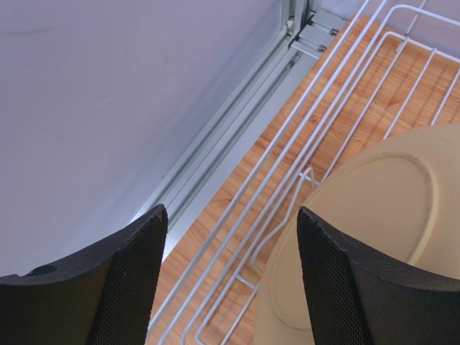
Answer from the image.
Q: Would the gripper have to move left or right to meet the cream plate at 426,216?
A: right
